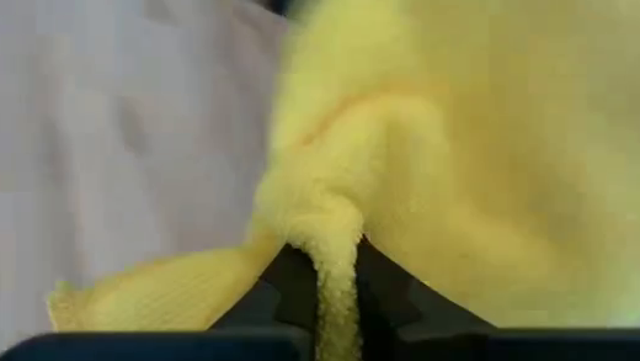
I'd like the distance from the camera to the spot at (408, 314). Answer in millimetres. Format: JSON

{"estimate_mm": 63}

I'd like the distance from the camera to the spot at (57, 159). Answer in millimetres. Format: JSON

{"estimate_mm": 226}

I'd like the distance from the camera to the spot at (94, 185). Answer in millimetres. Format: JSON

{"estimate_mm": 223}

